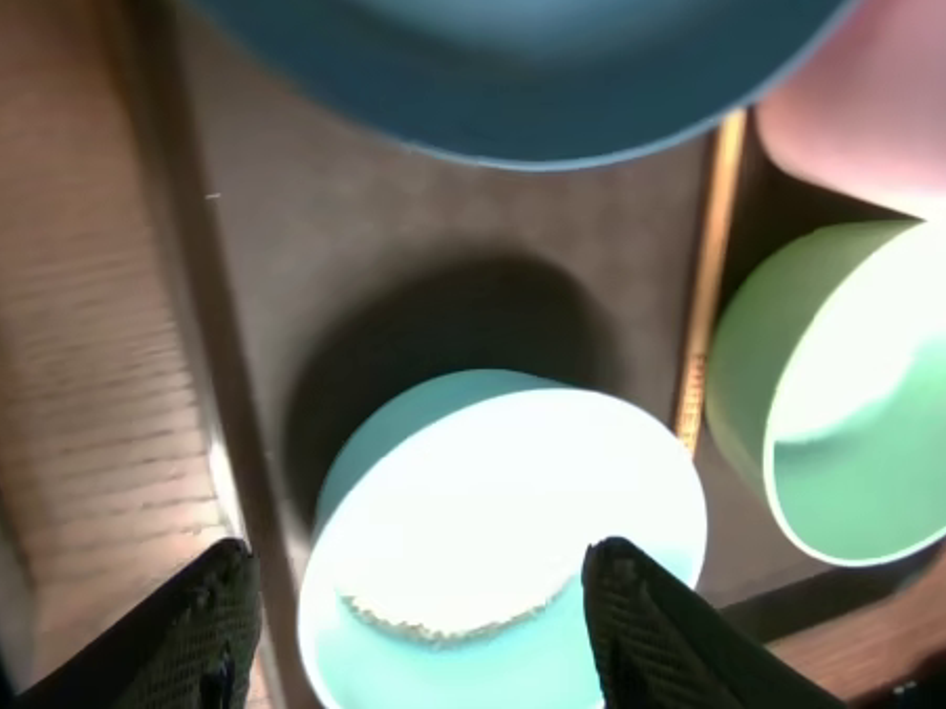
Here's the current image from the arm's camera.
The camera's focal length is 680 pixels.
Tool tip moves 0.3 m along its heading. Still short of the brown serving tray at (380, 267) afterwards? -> No
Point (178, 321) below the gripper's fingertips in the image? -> No
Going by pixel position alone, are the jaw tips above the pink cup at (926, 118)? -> No
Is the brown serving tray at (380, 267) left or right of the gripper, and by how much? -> Left by 0.010 m
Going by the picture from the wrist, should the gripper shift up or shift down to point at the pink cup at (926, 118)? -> Up
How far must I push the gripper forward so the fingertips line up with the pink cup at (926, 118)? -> 0.092 m
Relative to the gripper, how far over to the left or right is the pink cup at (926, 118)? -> Right by 0.119 m
